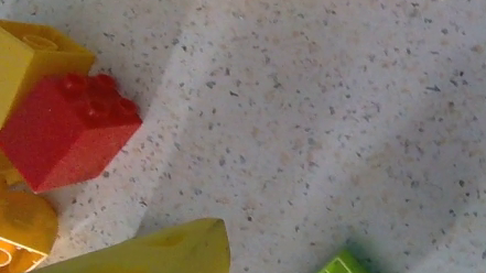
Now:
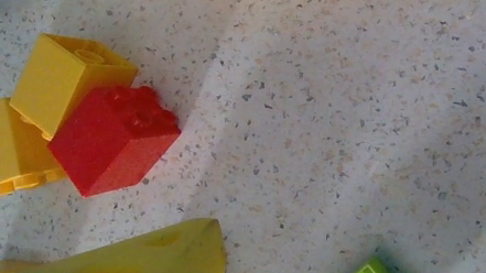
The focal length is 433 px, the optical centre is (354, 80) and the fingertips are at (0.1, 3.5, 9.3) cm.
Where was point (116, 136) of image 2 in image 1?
[70, 127]
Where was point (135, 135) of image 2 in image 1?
[91, 126]
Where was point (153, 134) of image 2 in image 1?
[112, 125]
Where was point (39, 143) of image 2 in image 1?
out of view
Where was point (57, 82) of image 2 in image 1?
[4, 70]
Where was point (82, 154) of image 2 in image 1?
[33, 147]
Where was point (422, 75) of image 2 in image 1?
[394, 59]
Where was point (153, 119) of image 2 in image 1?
[111, 109]
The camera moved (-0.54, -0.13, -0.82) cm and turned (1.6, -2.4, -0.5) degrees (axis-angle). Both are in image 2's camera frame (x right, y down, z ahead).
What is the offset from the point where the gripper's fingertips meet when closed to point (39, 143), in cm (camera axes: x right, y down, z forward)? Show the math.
In image 1: out of view, so can't triangulate
Estimated depth ≈ 20.6 cm
Right of the camera ≈ -15.2 cm
Down from the camera ≈ 3.1 cm
Offset = (right, down, depth) − fingertips = (-15.2, 3.1, 20.6) − (0.1, 3.5, 9.3) = (-15.3, -0.4, 11.3) cm
Between the fingers? no
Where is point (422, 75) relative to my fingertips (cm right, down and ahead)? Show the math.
In image 1: (394, 59)
Lens distortion: small
With the camera's turn undone = (394, 59) rotated by (-1.6, 2.4, 0.5) degrees = (412, 71)
Shift in x = 412 − 422 = -10 px
Pixels from centre = 412 − 354 = 58 px
Depth = (focal length × move right − pixels from centre × move ahead) / shift = (433 × (-0.54) − 58 × (-0.82)) / (-10) = (-233.82 − (-47.56)) / (-10) = -186.26 / (-10) = 18.6 cm
Right of the camera = (x − centre x) × depth / focal length = (422 − 354) × 18.6 / 433 = 2.9 cm
Down from the camera = (y − centre y) × depth / focal length = (75 − 80) × 18.6 / 433 = -0.2 cm
Offset = (right, down, depth) − fingertips = (2.9, -0.2, 18.6) − (0.1, 3.5, 9.3) = (2.8, -3.7, 9.3) cm
Between the fingers? no
